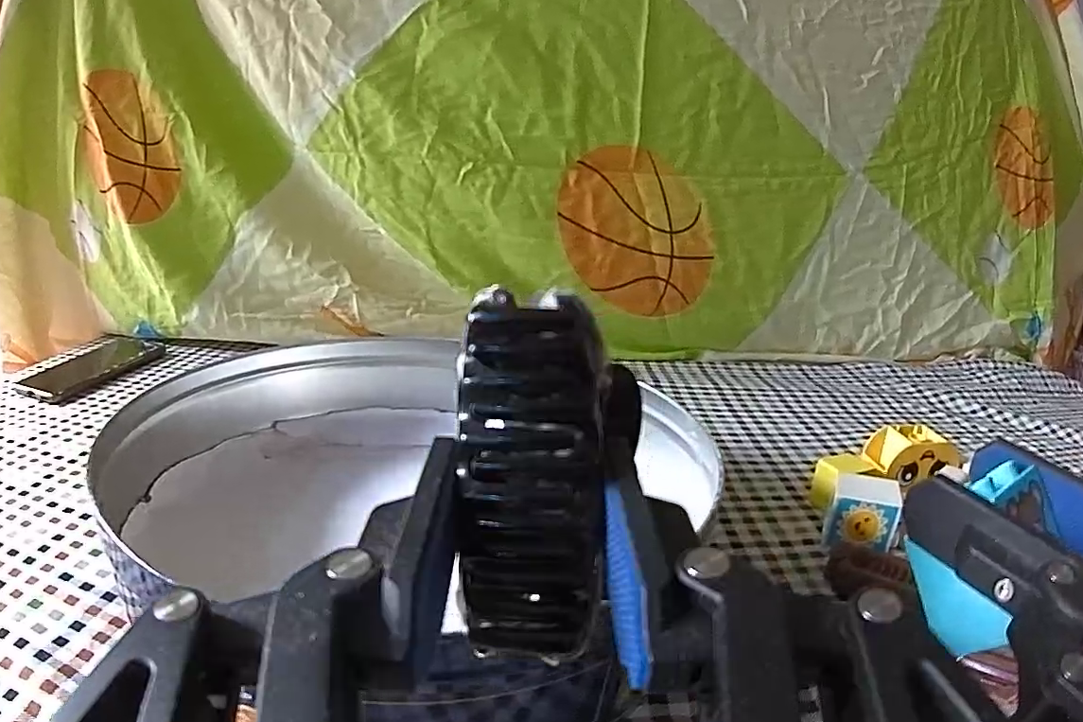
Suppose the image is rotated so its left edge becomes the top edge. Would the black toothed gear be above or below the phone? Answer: Below
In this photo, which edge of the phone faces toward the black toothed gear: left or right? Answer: Right
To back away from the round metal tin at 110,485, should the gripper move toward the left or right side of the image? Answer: Right
